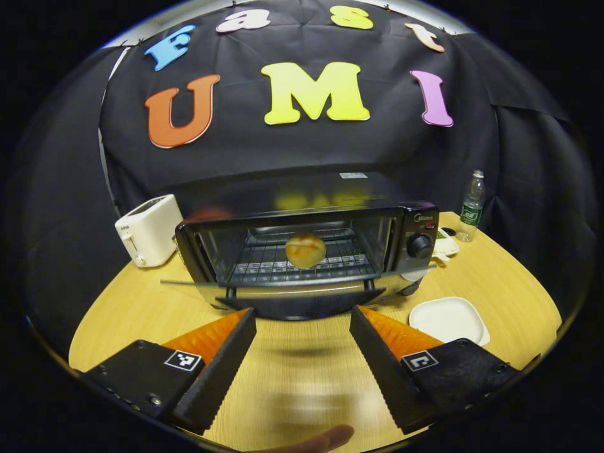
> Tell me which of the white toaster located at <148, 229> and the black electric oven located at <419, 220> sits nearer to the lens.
black electric oven
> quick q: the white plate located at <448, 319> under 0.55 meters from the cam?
yes
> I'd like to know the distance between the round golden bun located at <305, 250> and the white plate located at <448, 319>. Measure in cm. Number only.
28.7
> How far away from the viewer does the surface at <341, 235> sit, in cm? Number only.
45.7
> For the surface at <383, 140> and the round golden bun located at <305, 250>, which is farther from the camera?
surface at <383, 140>
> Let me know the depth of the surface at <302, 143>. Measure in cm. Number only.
56.8
